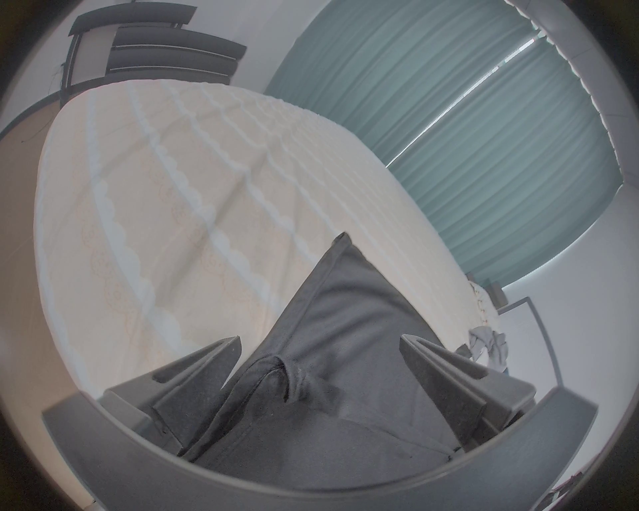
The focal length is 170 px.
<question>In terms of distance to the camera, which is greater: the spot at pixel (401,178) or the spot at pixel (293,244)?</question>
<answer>My answer is the spot at pixel (401,178).</answer>
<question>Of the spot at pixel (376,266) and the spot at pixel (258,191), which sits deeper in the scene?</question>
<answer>The spot at pixel (376,266) lies farther out.</answer>
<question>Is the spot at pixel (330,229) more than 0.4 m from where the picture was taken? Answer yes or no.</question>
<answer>no</answer>
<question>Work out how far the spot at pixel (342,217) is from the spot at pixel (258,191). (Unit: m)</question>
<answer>About 0.151 m, straight-line.</answer>
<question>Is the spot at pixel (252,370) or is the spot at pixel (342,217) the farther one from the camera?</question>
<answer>That would be the spot at pixel (342,217).</answer>
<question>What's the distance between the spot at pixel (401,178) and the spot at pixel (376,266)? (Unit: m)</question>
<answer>Approximately 1.402 m.</answer>
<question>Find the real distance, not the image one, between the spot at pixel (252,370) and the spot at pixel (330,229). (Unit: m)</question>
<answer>I get 0.204 m.</answer>
